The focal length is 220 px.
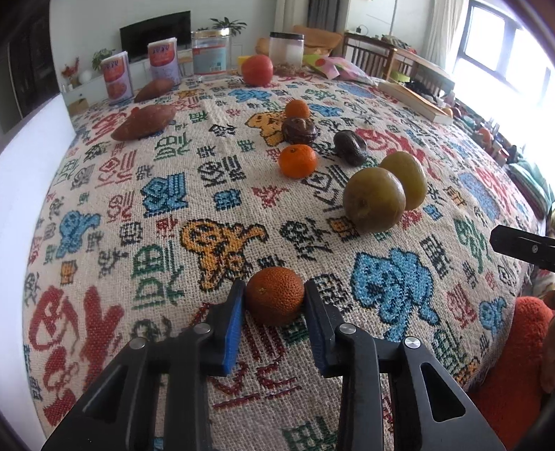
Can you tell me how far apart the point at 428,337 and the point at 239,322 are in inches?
5.03

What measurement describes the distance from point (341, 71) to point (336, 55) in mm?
2094

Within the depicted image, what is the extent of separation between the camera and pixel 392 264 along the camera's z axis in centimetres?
14.5

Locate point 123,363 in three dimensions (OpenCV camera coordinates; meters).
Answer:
(-0.054, 0.048, 0.051)

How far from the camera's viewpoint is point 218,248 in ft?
0.471

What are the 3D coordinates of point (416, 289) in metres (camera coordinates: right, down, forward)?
(0.103, 0.046, 0.133)

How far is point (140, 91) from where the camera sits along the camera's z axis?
0.313 m

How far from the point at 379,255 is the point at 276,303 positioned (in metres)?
0.091

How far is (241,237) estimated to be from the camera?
150 mm

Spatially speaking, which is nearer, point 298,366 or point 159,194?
point 298,366

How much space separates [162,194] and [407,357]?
19.9 cm

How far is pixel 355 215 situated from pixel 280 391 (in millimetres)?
124

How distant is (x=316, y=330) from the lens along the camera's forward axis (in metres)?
0.082

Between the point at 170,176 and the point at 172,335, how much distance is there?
0.467 feet

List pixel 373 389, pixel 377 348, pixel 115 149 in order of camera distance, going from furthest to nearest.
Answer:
pixel 115 149 > pixel 377 348 > pixel 373 389

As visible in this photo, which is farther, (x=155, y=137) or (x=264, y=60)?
(x=264, y=60)

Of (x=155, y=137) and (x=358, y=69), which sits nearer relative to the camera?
(x=155, y=137)

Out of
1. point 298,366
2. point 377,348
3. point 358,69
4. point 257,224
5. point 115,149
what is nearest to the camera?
point 377,348

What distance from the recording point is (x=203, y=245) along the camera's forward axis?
0.472ft

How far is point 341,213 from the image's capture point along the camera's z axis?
173 mm

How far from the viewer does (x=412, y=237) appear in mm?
163

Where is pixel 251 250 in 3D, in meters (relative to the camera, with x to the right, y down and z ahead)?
(-0.017, 0.017, 0.144)

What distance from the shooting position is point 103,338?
9.2 centimetres
